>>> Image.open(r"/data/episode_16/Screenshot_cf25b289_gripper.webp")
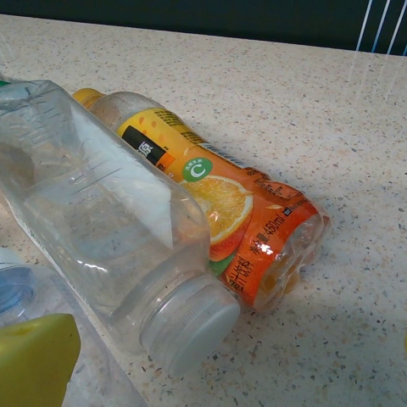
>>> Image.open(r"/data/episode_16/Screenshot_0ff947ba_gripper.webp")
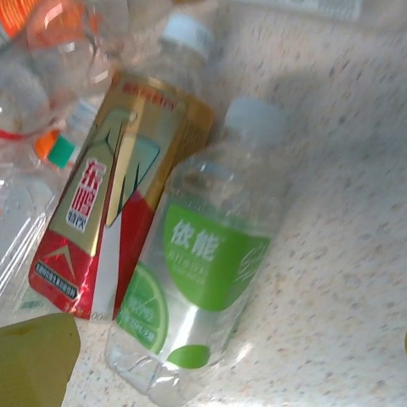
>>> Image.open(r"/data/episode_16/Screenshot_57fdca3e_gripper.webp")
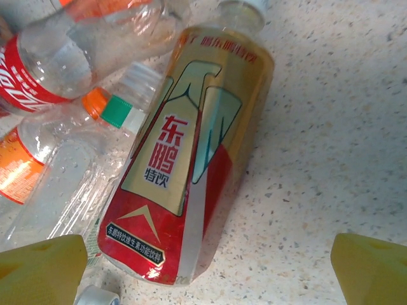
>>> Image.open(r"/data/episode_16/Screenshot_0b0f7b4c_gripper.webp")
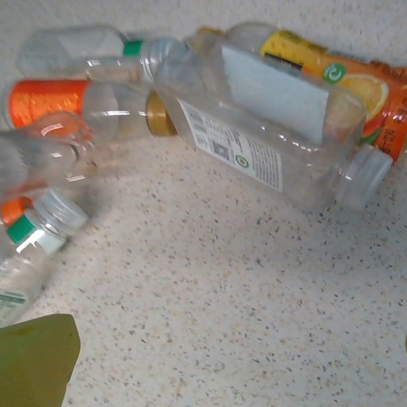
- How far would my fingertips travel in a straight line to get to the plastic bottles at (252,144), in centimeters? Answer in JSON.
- {"answer_cm": 14.5}
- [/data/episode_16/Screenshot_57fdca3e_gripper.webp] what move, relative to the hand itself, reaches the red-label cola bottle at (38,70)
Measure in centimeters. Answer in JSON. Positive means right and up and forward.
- {"right_cm": -12.6, "up_cm": 4.8, "forward_cm": 12.4}
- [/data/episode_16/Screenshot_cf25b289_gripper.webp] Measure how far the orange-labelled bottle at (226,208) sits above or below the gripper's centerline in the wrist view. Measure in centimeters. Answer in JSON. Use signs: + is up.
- {"up_cm": 0.5}
